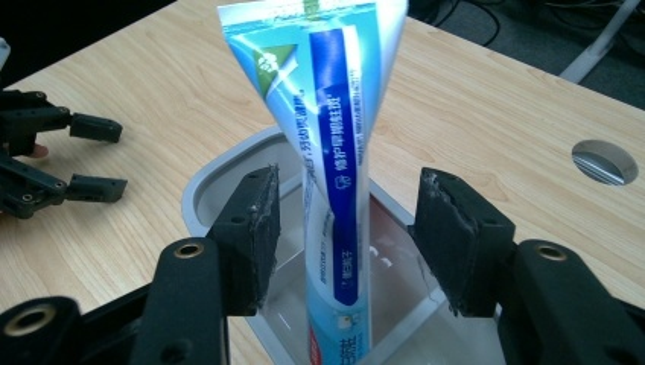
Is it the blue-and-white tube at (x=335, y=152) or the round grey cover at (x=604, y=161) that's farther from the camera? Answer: the round grey cover
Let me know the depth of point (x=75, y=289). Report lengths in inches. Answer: 9.6 in
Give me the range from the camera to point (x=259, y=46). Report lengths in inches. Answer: 4.1 in
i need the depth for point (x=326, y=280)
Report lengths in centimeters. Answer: 13.3 cm
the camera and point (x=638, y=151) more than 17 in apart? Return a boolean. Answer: false
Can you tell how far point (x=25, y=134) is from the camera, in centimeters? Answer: 26.8 cm
